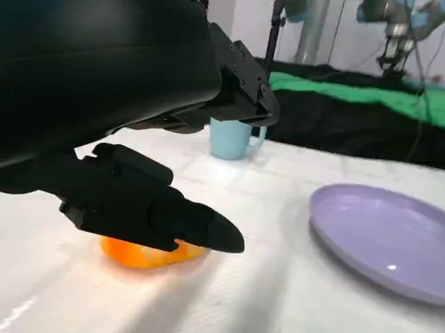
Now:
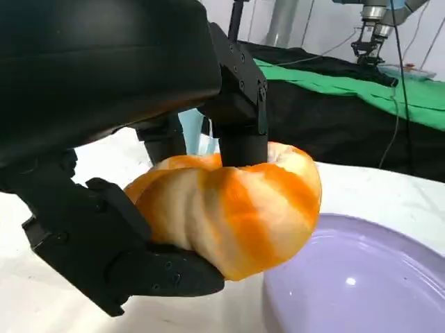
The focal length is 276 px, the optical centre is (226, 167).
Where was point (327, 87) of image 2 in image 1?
[353, 96]
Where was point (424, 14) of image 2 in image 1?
out of view
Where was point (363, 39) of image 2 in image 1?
[387, 54]
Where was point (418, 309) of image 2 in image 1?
[425, 246]
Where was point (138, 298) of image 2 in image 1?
hidden
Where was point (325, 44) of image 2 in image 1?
[351, 59]
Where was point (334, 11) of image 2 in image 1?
[358, 30]
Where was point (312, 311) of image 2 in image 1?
[343, 241]
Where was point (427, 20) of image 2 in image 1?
out of view
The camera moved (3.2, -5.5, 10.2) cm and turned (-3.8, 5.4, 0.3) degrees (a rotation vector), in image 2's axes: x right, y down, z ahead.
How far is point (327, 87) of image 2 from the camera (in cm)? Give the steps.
In image 1: (353, 96)
Lens distortion: small
Without the rotation = (353, 96) rotated by (3.8, -5.4, -0.3) degrees = (324, 79)
Parallax in y = 79 - 87 = -8 px, too small to triangulate
Estimated depth: about 69.2 cm
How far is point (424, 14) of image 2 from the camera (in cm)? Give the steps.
In image 1: out of view, so can't triangulate
Estimated depth: about 162.1 cm
